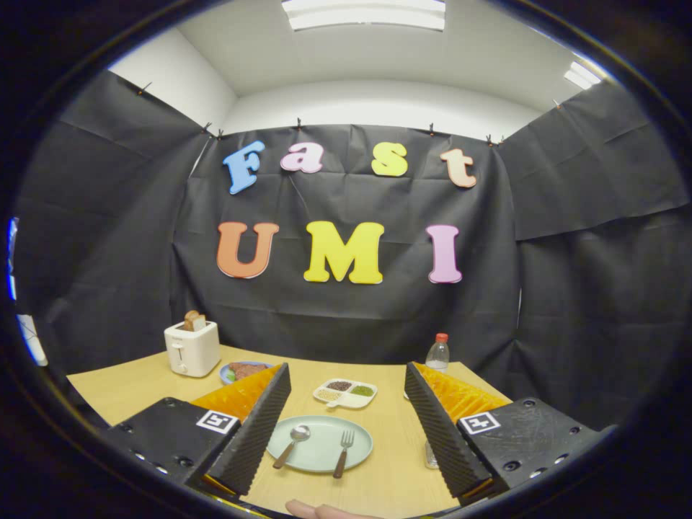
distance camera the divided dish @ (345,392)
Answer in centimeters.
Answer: About 55.6 cm.
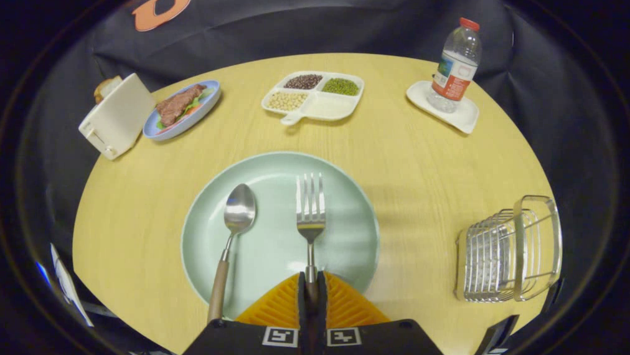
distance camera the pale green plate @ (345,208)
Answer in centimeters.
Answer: About 20.3 cm.
